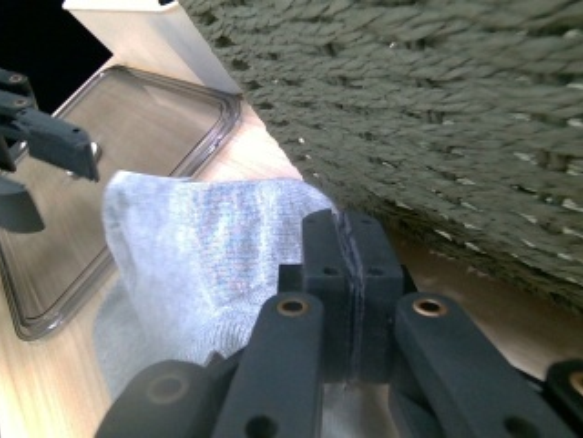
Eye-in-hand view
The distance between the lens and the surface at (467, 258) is 5 in.
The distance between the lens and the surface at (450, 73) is 3 in.
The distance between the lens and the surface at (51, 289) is 10 in.
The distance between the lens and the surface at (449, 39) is 3 in.
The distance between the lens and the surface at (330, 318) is 3 in.
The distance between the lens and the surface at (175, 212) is 7 in.
